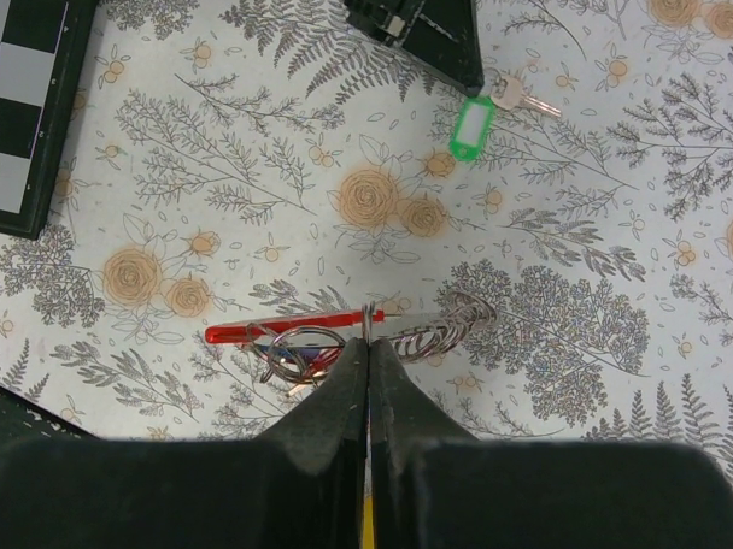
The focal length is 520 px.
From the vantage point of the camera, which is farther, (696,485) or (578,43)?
(578,43)

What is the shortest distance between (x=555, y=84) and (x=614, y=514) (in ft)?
1.287

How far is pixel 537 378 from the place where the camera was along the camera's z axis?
36.6 cm

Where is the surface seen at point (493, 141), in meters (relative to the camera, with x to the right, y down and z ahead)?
(0.090, -0.094, 0.370)

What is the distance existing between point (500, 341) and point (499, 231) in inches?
3.05

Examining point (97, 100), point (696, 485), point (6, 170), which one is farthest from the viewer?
point (97, 100)

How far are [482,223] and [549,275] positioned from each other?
60 mm

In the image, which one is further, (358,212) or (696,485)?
(358,212)

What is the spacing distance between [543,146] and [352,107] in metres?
0.138

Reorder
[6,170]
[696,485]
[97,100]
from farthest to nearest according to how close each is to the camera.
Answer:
[97,100], [6,170], [696,485]

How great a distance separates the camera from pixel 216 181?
365 millimetres

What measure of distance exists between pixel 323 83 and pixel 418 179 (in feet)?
0.312

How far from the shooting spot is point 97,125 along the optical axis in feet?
1.193

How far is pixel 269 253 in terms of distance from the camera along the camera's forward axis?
36.4 cm

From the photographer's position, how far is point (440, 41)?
0.326 m

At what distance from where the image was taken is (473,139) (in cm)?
36.5

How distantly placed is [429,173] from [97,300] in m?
0.247

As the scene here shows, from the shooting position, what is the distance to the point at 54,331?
359 mm

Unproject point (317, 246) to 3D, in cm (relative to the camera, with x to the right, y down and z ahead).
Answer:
(-3.4, -2.0, 36.5)

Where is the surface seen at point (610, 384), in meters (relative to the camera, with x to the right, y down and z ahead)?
(0.174, 0.079, 0.367)

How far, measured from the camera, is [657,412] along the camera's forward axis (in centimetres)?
36.7

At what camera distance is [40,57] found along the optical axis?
0.343 meters
